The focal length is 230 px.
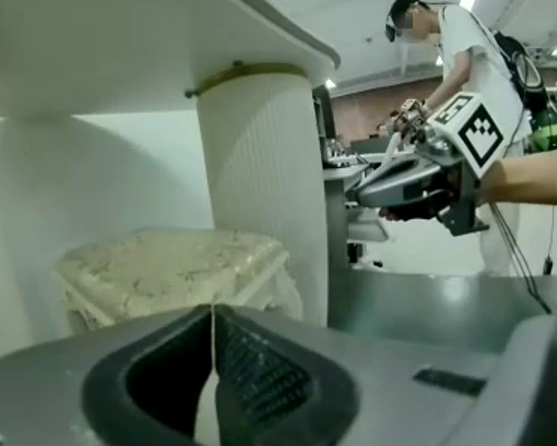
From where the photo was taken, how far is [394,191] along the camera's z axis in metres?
0.260

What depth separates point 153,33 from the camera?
204mm

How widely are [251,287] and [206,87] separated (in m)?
0.402

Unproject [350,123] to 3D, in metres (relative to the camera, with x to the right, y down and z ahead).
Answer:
(1.829, -2.326, 5.279)

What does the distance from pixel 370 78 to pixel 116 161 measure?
6.170 metres

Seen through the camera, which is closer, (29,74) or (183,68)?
(29,74)

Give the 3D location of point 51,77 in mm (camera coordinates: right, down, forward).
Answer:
(-343, -228, 193)

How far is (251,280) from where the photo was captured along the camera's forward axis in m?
0.278

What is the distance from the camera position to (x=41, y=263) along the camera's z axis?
0.340m

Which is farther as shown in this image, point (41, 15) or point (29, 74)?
point (29, 74)

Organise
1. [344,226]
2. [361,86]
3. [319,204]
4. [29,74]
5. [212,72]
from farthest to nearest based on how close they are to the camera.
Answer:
1. [361,86]
2. [344,226]
3. [319,204]
4. [212,72]
5. [29,74]

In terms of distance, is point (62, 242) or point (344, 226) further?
point (344, 226)

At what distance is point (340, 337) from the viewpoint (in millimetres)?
77

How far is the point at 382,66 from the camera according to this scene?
460.9cm

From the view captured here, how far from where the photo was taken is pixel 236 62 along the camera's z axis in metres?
0.352

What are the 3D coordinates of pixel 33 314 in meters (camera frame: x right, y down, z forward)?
(-0.543, 0.246, 0.321)

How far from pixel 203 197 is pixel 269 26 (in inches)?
25.65

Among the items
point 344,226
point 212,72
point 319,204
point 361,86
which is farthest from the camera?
point 361,86

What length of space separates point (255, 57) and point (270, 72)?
4.2 cm

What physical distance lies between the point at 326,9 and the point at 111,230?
3.649 m

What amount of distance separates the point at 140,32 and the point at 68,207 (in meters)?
0.452

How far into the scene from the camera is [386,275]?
96.9 cm

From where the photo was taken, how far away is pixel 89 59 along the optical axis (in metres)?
0.199
